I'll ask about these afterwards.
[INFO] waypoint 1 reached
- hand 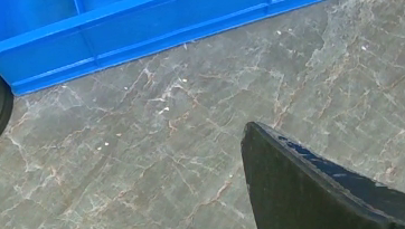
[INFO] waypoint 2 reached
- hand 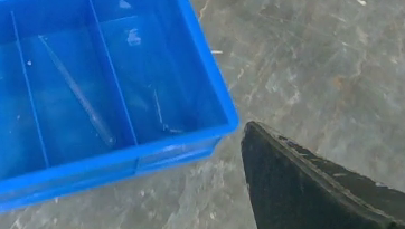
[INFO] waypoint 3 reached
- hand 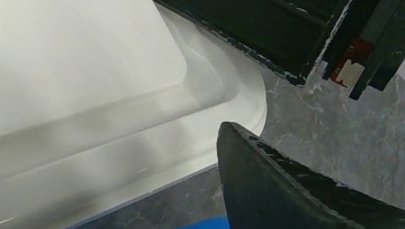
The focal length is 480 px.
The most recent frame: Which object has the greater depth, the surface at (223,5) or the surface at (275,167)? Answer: surface at (223,5)
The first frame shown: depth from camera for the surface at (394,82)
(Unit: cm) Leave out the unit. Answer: 43.5
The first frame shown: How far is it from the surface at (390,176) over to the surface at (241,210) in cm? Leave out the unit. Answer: 11.4
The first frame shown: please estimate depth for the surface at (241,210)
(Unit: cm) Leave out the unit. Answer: 39.3
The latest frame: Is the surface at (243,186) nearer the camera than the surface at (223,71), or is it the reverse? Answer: surface at (243,186)
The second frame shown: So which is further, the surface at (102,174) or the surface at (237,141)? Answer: surface at (237,141)
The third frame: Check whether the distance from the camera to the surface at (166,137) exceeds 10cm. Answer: yes
